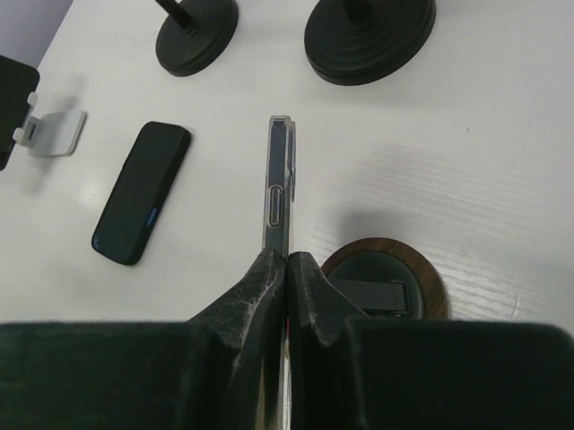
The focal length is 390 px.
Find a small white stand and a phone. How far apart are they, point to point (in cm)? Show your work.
Small white stand: pixel (48, 133), depth ~ 54.0 cm
Phone: pixel (162, 142), depth ~ 40.1 cm
Gap in the image plane ~ 21.2 cm
Depth gap = 54.0 - 40.1 = 13.9 cm
Total distance = sqrt(gap in the image plane**2 + depth gap**2) = sqrt(21.2**2 + 13.9**2) = 25.4 cm
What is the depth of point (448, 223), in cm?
24.9
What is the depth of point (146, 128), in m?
0.423
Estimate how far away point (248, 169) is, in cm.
34.6
